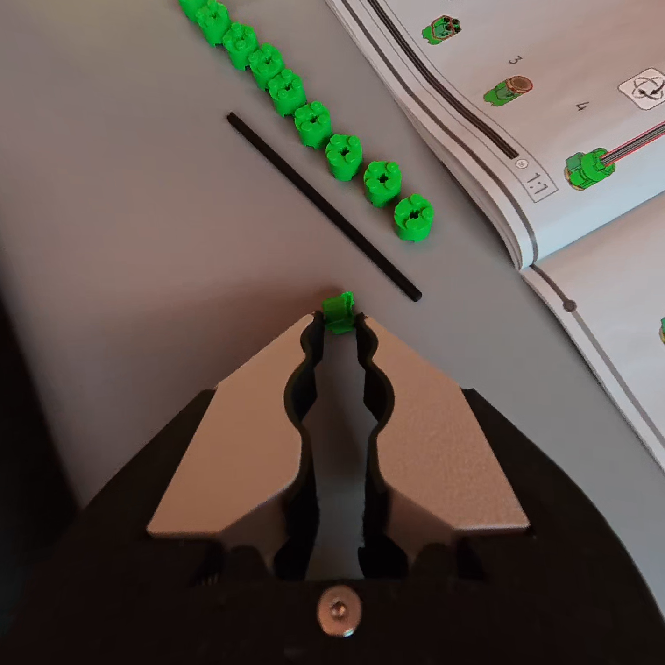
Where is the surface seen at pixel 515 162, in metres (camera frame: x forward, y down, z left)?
(0.149, -0.066, -0.073)

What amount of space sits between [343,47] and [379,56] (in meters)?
0.019

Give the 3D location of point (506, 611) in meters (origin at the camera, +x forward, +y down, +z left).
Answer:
(0.047, 0.037, -0.023)

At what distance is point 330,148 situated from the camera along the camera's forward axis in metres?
0.167

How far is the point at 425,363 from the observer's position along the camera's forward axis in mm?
103

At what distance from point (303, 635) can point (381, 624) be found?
1.0cm

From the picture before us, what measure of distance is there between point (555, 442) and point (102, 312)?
0.197m

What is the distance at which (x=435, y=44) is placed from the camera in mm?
185

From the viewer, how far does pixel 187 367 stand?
0.162 meters

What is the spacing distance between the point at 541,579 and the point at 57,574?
7.4 centimetres

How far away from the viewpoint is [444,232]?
0.162 metres

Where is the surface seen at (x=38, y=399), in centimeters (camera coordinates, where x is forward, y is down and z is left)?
(16.7, 3.0, 12.7)

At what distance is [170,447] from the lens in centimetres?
8.0

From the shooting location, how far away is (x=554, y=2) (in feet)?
0.587

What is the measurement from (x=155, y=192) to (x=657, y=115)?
8.42 inches

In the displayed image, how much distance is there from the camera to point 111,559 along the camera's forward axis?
60 millimetres

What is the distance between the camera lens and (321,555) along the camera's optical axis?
0.450 ft
